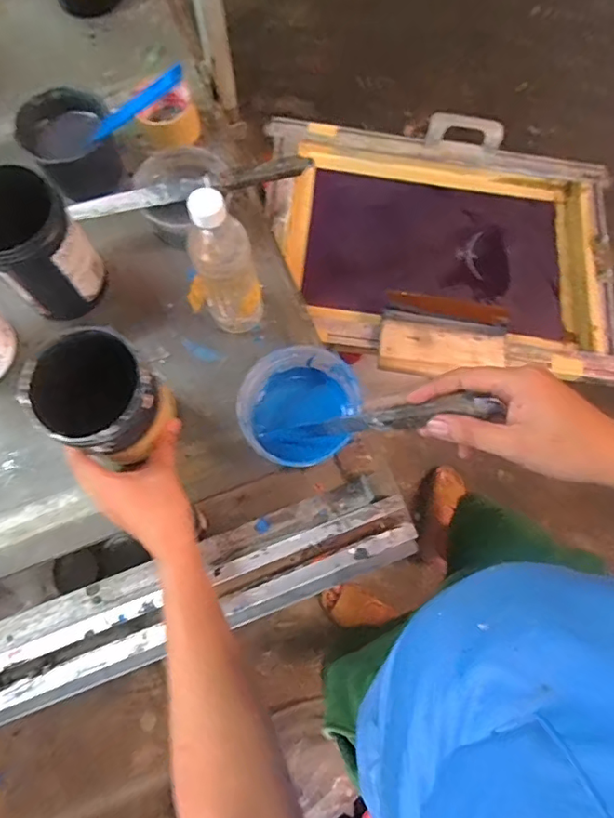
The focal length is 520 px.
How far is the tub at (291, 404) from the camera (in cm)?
58.2
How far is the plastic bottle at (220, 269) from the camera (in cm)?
56.0
